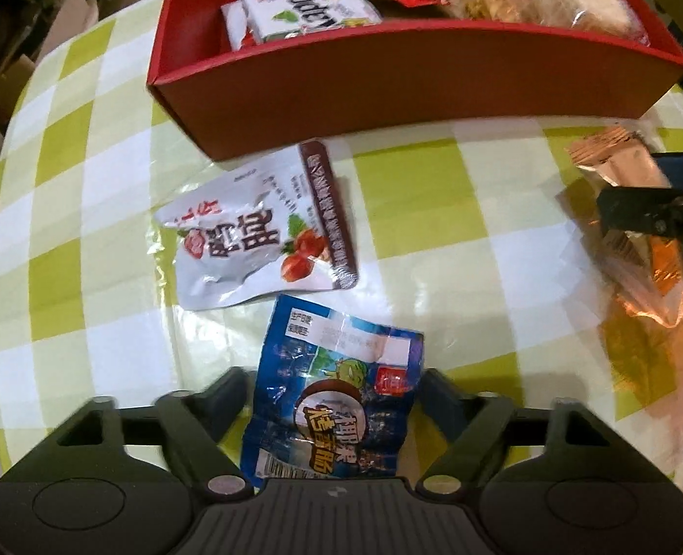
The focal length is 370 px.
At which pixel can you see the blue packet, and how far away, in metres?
(333, 402), 0.139 metres

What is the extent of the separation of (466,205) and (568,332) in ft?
0.268

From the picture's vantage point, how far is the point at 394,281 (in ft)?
0.538

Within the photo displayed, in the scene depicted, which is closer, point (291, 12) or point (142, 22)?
point (291, 12)

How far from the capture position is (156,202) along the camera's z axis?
17.8cm

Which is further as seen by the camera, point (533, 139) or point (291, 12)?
point (533, 139)

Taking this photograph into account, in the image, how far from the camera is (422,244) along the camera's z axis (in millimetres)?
166

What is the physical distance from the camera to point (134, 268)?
0.172 m

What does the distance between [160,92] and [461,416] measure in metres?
0.158

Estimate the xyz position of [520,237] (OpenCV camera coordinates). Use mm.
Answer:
(88, -20, 164)

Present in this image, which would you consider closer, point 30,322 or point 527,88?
point 527,88

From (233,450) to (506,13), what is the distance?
282mm

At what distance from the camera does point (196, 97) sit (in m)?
0.126

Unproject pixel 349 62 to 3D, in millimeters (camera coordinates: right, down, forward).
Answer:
(3, -84, 125)

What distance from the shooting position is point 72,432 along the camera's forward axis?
66 millimetres

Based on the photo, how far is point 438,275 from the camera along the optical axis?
16.3cm

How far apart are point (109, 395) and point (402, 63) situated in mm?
215

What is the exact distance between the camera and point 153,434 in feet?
0.270
